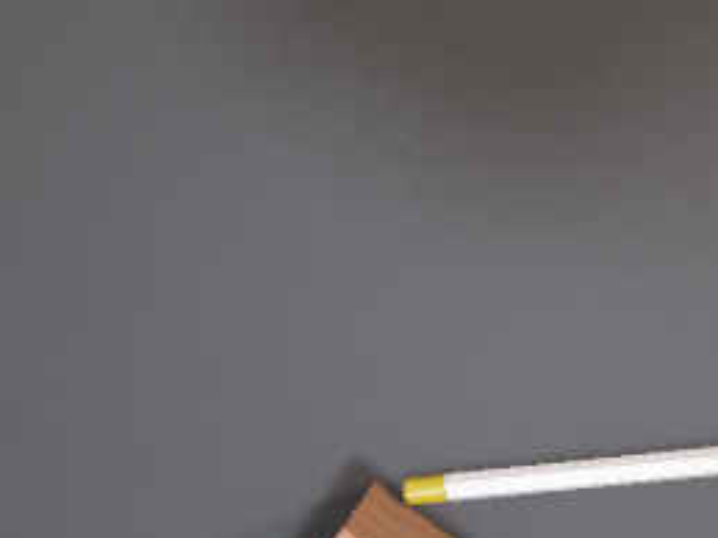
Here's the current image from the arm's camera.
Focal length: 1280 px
Tell me the distance from the viewpoint to the pencil at (614, 470). A rough figure will do. Spell it out.
=> forty-one centimetres
Depth to pixel (187, 483), please. A rough figure will do. Spell it out.
=> forty-four centimetres
How far is pixel (261, 90) from where the picture was taken? A rough figure will do. Spell it out.
=> forty-three centimetres
